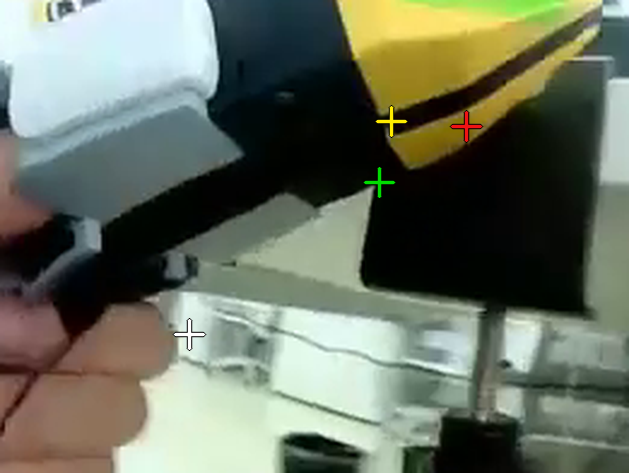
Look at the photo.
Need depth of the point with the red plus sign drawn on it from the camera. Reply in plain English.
The depth is 9.4 cm.
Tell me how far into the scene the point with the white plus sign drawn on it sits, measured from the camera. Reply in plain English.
I'd estimate 396.2 cm.
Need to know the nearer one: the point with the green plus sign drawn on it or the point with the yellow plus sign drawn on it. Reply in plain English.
The point with the yellow plus sign drawn on it sits closer.
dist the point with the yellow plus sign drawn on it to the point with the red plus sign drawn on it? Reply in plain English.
Around 1.8 cm.
